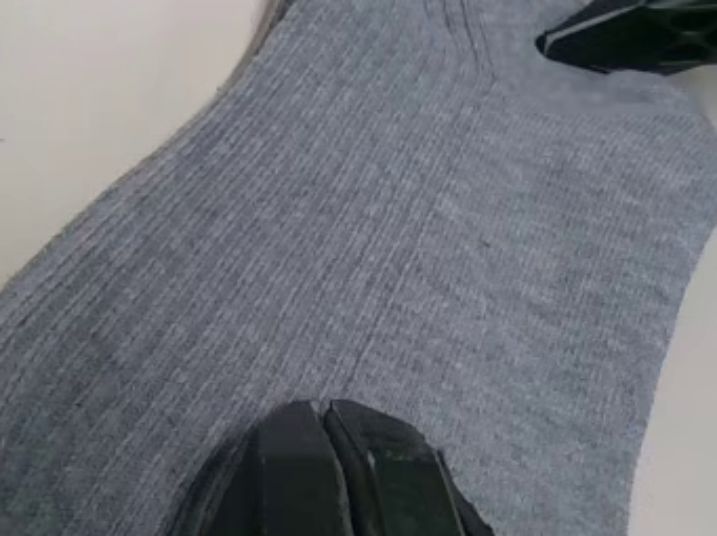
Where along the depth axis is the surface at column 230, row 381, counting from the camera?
100 mm

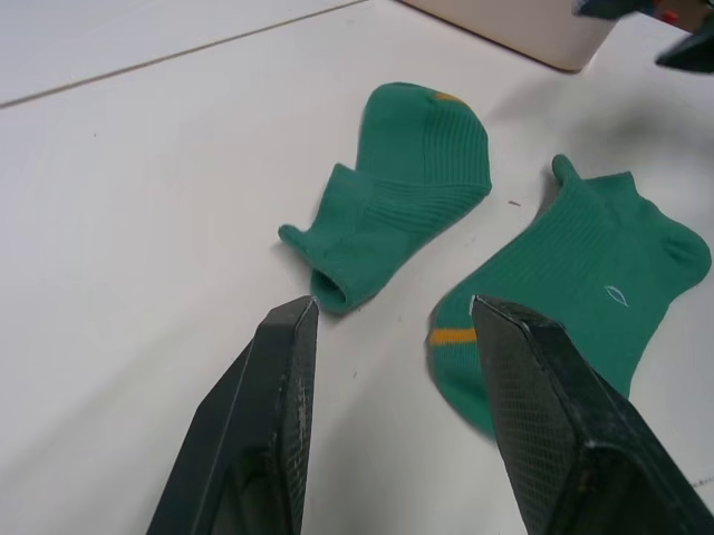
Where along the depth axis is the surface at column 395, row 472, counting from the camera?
147 mm

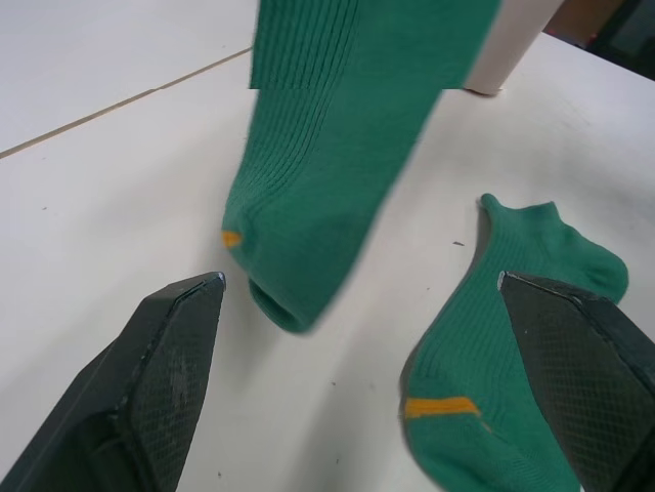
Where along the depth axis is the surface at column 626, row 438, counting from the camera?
61 mm

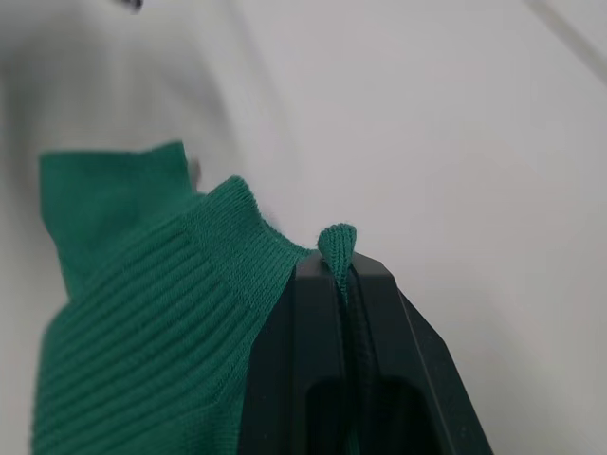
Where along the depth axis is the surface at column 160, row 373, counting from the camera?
94 mm

